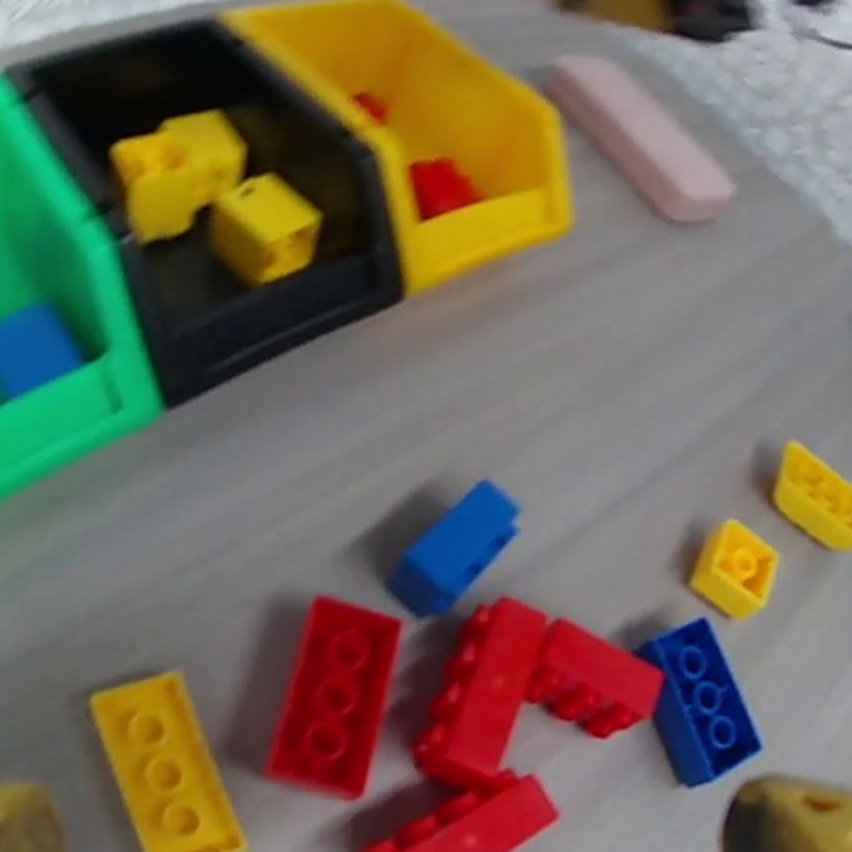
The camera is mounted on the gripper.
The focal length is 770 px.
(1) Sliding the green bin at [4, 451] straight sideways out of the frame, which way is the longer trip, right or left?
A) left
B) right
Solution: B
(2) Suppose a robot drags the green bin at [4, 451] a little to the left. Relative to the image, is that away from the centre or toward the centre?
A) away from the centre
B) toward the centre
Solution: A
